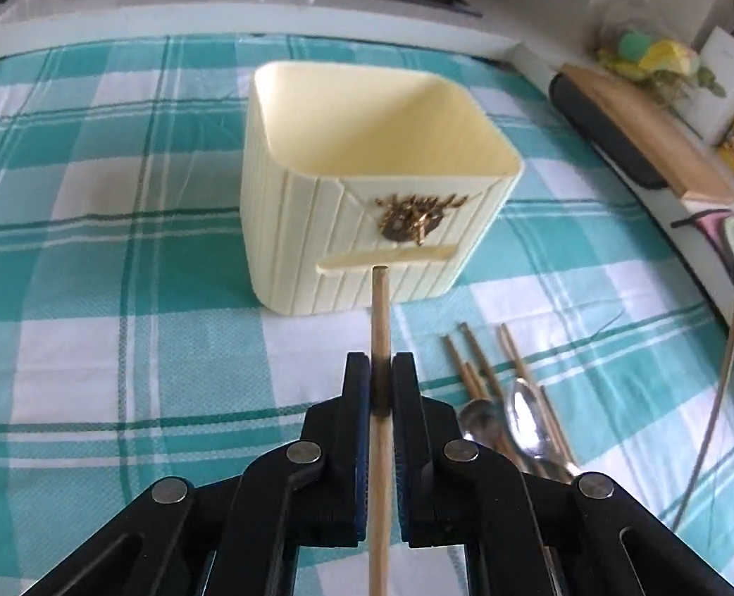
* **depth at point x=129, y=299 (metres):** 0.27
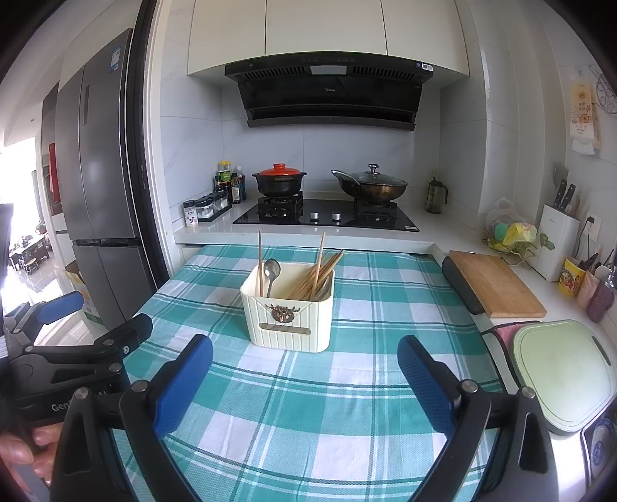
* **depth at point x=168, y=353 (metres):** 0.42
